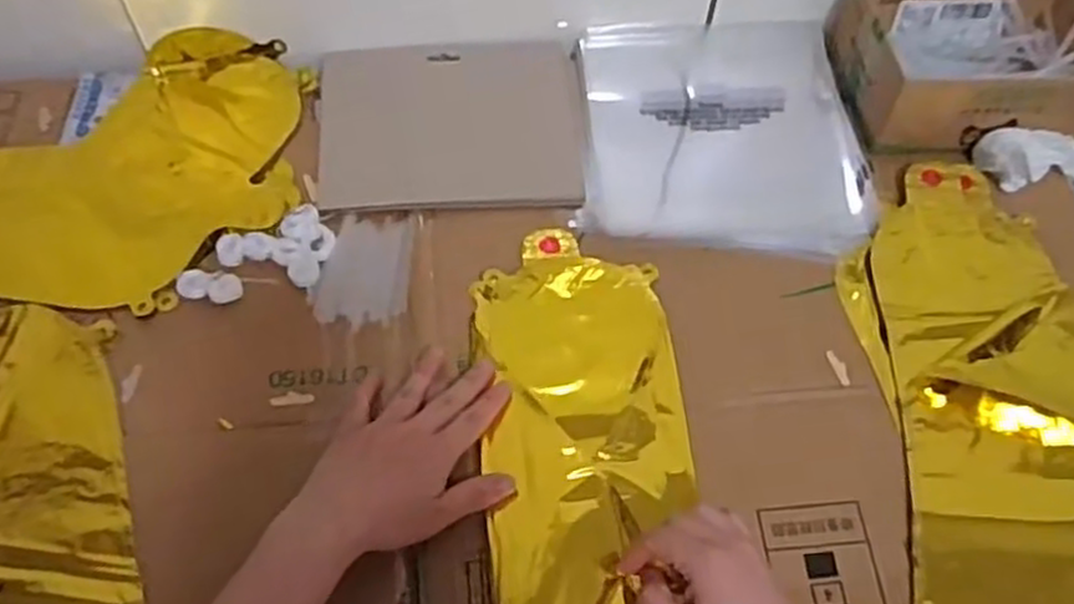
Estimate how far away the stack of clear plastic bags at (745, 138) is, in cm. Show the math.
Endpoints: (585, 161), (868, 161)
Physical size ~ 21.7 cm
Apparent size = 868 - 585 = 283 px
Focal length ~ 840 px
Distance from the camera = focal length * physical size / apparent size = 840 * 21.7 / 283 = 64.4 cm
